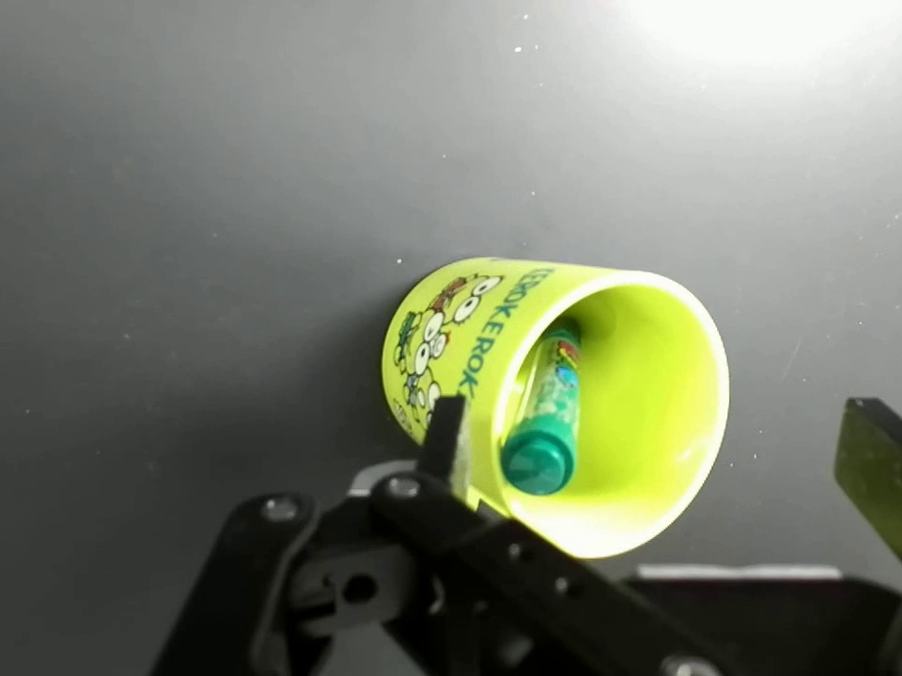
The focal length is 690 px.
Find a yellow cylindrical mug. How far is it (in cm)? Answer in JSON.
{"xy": [535, 293], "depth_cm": 19.2}
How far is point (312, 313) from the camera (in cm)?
24.5
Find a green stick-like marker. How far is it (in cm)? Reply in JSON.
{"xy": [549, 418], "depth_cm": 18.0}
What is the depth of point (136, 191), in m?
0.212
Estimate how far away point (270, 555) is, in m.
0.097
